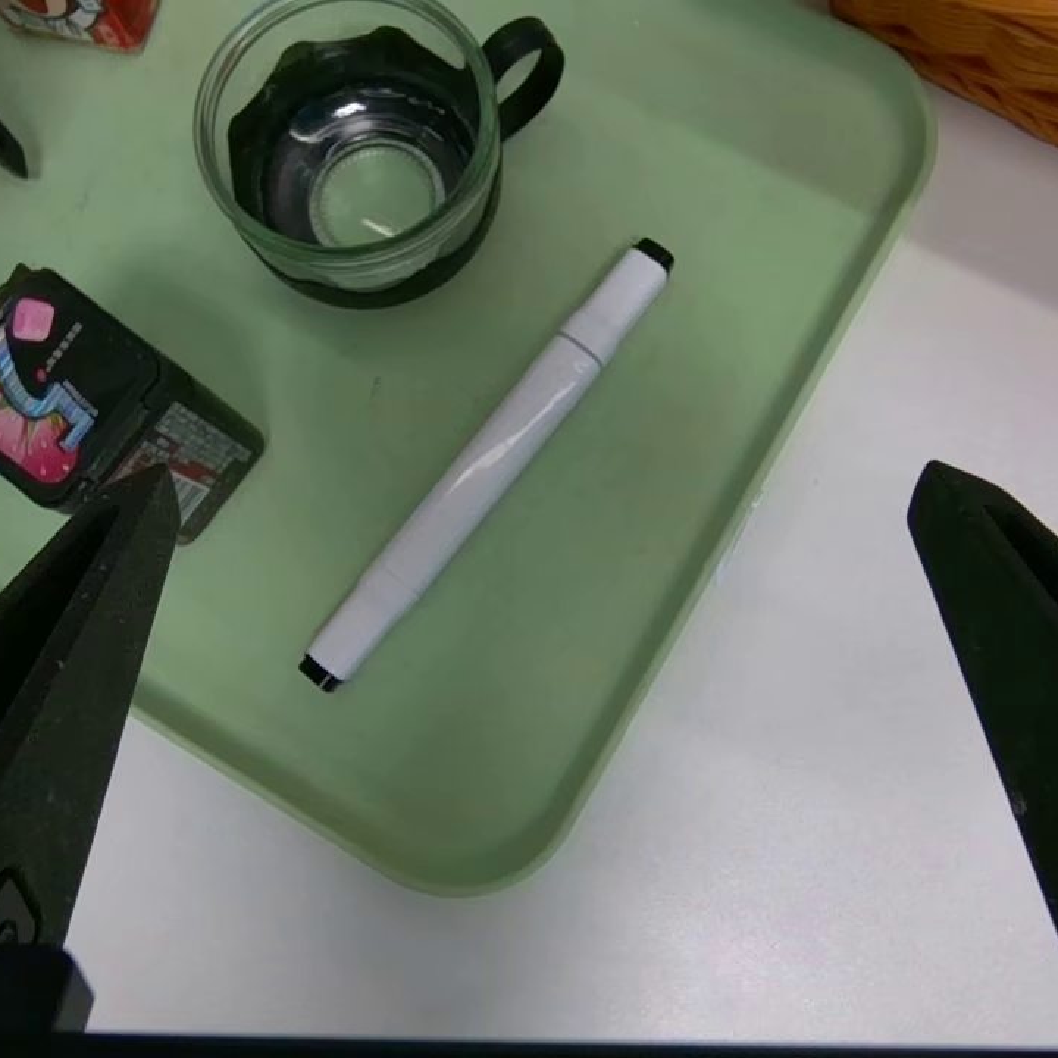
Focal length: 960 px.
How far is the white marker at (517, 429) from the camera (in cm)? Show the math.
Real size ≈ 15.3 cm
Edge pixels: (315, 681), (663, 248)
Apparent size = sqrt((663 - 315)^2 + (681 - 248)^2) = 556 px
Distance from the camera = focal length * real size / apparent size = 960 * 15.3 / 556 = 26.4 cm
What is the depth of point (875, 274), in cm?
26.6
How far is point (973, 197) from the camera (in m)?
0.275
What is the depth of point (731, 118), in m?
0.281
